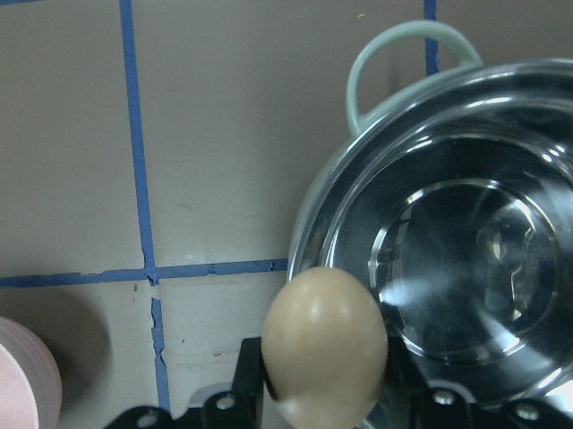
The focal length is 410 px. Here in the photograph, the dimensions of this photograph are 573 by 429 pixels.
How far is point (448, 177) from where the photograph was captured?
0.265 m

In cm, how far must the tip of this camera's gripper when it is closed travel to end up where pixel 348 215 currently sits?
10.1

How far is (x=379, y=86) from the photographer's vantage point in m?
0.324

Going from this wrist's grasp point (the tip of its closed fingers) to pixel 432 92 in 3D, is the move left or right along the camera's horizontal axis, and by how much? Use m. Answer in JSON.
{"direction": "right", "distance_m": 0.056}

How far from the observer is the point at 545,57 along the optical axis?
31.1 centimetres

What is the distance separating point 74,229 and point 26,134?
0.092 metres

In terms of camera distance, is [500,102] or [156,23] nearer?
[500,102]

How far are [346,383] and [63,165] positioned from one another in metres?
0.320

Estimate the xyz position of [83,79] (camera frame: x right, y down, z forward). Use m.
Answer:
(-0.173, -0.112, 0.347)

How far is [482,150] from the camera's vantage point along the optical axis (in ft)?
0.795

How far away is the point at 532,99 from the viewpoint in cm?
19.7

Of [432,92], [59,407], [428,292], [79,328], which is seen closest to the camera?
[432,92]

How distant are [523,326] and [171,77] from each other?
32.4 centimetres

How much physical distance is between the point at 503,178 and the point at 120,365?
1.100 feet

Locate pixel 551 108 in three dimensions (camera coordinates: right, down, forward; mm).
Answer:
(127, -51, 201)

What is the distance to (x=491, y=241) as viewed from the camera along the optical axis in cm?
28.2

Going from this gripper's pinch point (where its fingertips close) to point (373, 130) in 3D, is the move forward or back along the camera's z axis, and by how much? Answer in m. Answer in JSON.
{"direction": "forward", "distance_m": 0.039}

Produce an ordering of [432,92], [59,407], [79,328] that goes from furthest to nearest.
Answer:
[79,328]
[59,407]
[432,92]

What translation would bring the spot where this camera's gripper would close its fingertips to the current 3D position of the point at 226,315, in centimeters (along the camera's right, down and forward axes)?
(-6.5, 2.7, 18.6)

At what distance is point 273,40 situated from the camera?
1.082 feet

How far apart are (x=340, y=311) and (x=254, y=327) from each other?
0.732 feet

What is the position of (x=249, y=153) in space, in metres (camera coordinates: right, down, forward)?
(-0.033, -0.049, 0.337)

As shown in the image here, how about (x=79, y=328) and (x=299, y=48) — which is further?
(x=79, y=328)

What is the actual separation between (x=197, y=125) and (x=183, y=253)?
0.107m

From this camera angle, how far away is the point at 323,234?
209 millimetres

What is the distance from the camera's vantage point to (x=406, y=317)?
11.40 inches

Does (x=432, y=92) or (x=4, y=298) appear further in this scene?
(x=4, y=298)
